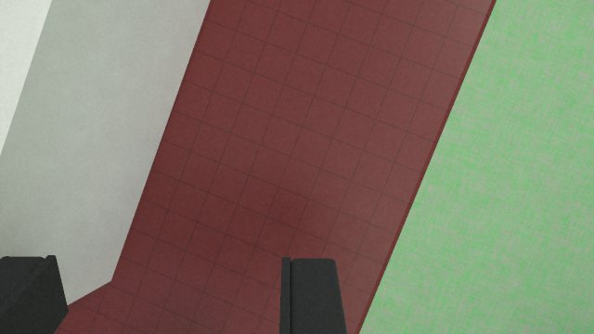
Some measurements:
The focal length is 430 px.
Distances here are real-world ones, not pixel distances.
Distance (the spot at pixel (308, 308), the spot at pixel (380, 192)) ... 3.5 inches
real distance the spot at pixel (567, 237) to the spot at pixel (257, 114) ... 30.4 inches
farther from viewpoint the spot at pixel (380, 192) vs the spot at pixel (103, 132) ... the spot at pixel (380, 192)
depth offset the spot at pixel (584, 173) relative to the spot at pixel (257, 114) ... 22.6 inches
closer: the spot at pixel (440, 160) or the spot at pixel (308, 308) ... the spot at pixel (308, 308)
